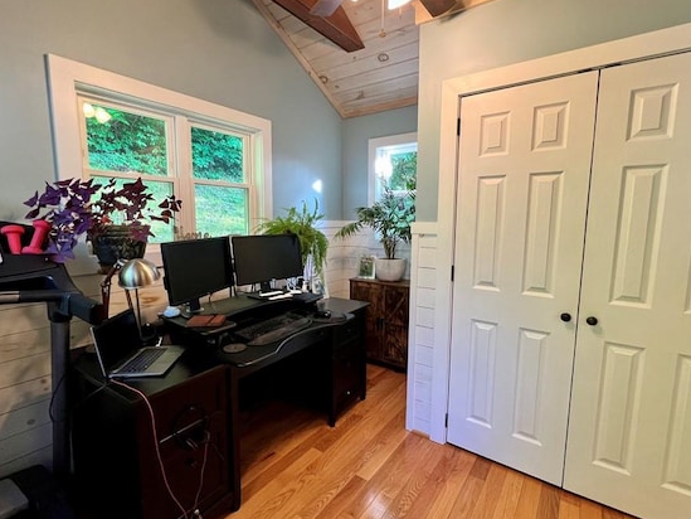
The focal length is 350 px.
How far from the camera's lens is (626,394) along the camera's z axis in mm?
1595

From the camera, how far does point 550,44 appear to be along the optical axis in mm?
1627

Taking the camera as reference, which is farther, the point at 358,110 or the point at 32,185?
the point at 358,110

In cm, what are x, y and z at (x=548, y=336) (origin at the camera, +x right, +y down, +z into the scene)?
(102, 39, 174)

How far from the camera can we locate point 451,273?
198 centimetres

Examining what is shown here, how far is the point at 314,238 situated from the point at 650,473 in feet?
7.39

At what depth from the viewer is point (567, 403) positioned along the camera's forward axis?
5.67ft

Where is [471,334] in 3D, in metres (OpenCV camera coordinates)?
(0.71, 0.42, 1.96)

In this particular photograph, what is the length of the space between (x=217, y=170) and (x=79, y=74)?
3.09 feet

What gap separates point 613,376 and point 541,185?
37.3 inches

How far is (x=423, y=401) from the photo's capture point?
220 centimetres

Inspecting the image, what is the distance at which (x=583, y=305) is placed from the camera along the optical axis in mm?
1641

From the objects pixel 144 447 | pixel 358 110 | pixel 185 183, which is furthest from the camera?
pixel 358 110

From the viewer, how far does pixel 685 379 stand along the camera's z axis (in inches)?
58.0

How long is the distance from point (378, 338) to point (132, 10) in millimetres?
2834

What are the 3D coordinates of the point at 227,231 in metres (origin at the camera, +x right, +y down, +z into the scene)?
(-0.90, -0.22, 2.62)

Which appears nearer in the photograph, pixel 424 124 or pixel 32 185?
pixel 32 185

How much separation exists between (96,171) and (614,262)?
2648 millimetres

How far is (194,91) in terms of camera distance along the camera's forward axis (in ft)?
7.27

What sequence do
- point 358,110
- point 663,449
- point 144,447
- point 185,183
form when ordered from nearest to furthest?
point 144,447
point 663,449
point 185,183
point 358,110

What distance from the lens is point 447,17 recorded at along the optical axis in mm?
1880

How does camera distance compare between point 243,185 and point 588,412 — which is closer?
point 588,412

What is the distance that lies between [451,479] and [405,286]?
4.73ft
